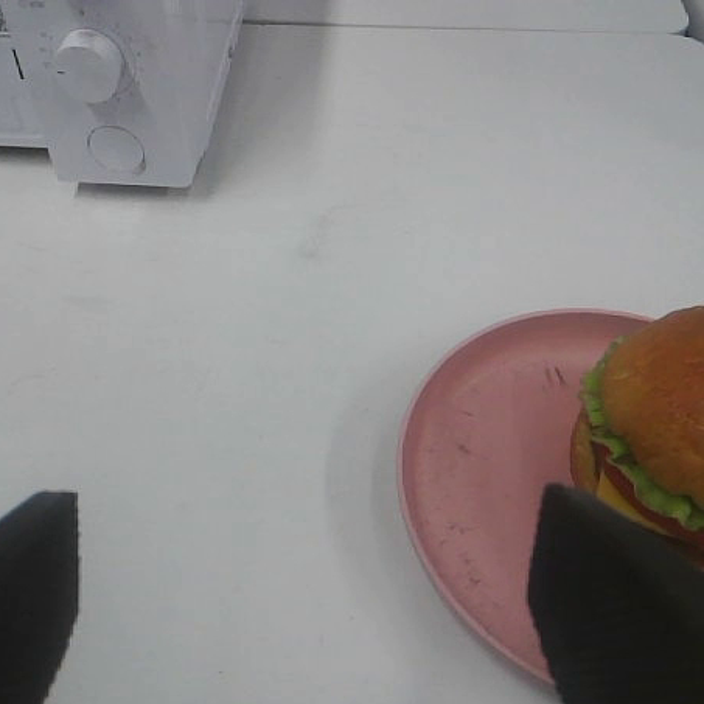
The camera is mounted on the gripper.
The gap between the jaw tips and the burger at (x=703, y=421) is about twenty-four centimetres.
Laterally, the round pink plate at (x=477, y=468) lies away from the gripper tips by nine centimetres right.
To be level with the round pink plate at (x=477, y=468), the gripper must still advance twenty-four centimetres.
